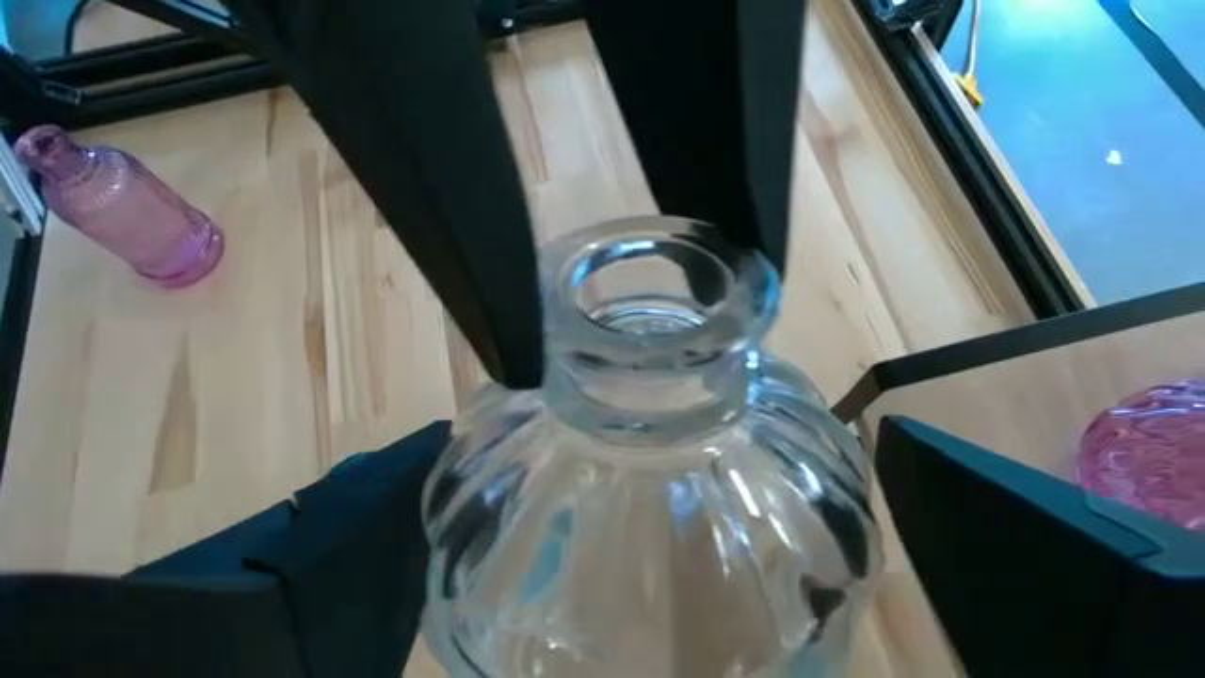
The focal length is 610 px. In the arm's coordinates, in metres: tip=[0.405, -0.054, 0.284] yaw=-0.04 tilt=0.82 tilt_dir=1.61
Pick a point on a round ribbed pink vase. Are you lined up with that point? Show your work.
Round ribbed pink vase: pixel (1140, 464)
Going straight down, the gripper lands at: (673, 440)
Gap right in the picture ≈ 0.157 m
Gap up in the picture ≈ 0.021 m, after correcting for the viewing angle (in raw pixels, the point is below the landing spot)
Picture right, in the arm's axes = (cos(yaw), sin(yaw)) = (cos(-0.04), sin(-0.04)) = (0.999, -0.040)
Picture up, in the arm's axes = (-sin(yaw), cos(yaw)) = (0.040, 0.999)
Move = gap right · picture right + gap up · picture up = 0.157 · (0.999, -0.040) + 0.021 · (0.040, 0.999) = (0.158, 0.015) m
Goal = tip + move = (0.405, -0.054) + (0.158, 0.015) = (0.563, -0.039) m
Length of the move = √(0.158² + 0.015²) = 0.159 m
Lined up (within 0.02 m)? 0.159 ≥ 0.02, so no
